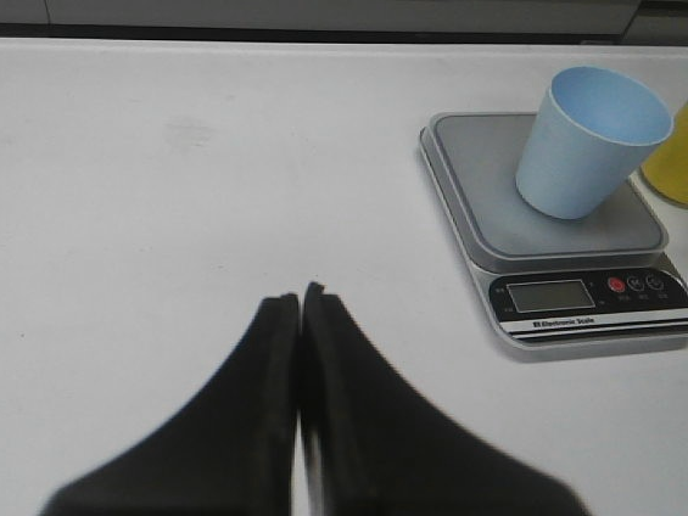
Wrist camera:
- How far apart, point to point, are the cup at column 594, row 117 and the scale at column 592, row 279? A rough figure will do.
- 11 centimeters
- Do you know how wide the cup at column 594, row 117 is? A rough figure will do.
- 7 centimeters
